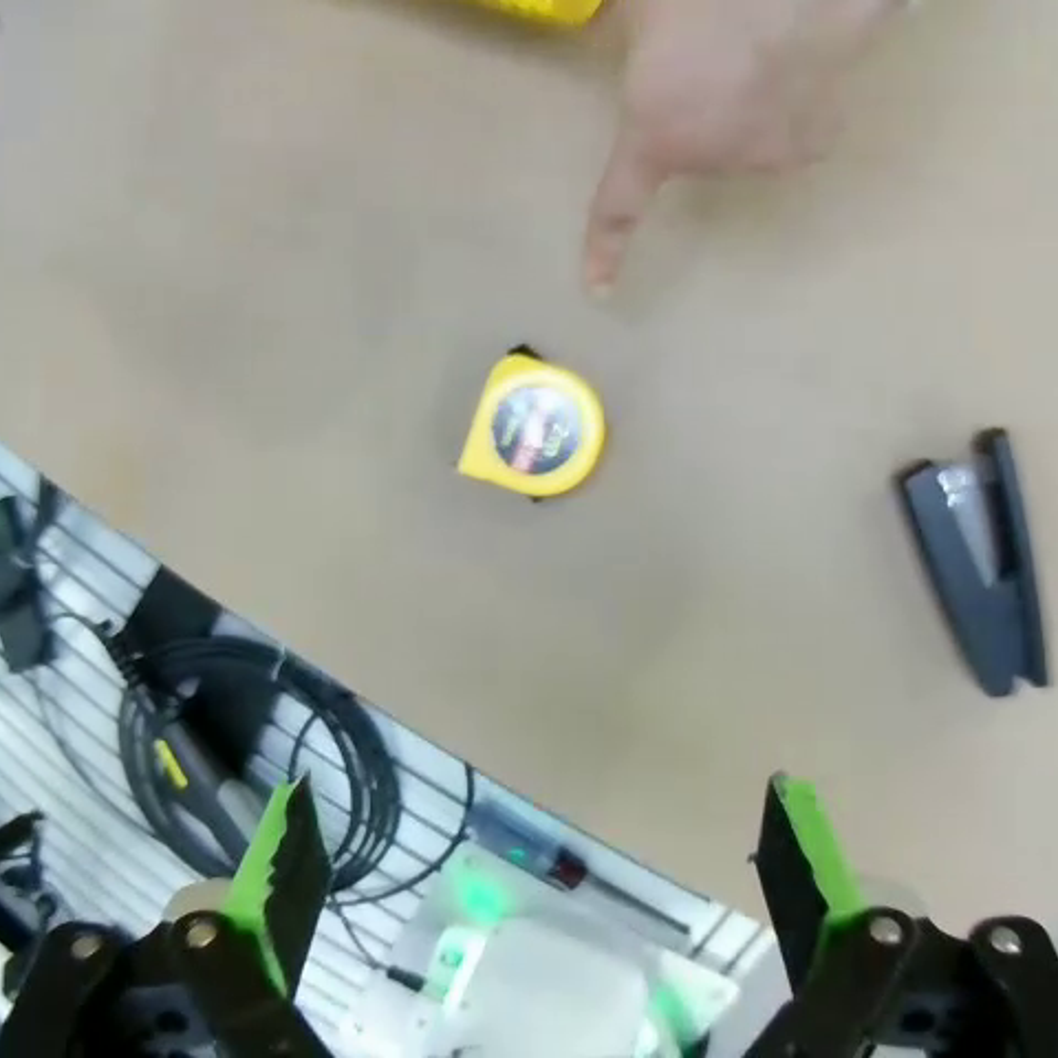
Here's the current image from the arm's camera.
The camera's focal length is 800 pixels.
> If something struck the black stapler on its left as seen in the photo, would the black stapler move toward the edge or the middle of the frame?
the edge
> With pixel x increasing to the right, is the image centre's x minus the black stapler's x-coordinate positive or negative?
negative
